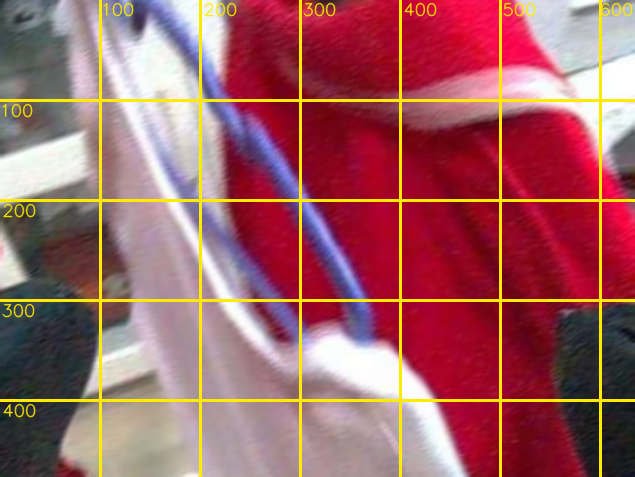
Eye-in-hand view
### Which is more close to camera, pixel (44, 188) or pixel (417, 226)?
Pixel (417, 226)

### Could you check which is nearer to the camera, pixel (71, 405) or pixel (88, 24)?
Pixel (71, 405)

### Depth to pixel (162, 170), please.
Approximately 9.5 in

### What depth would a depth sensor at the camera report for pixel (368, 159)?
Approximately 8.6 in

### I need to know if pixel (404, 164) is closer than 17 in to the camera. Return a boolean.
True

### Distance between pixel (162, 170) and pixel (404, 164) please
Approximately 3.2 in

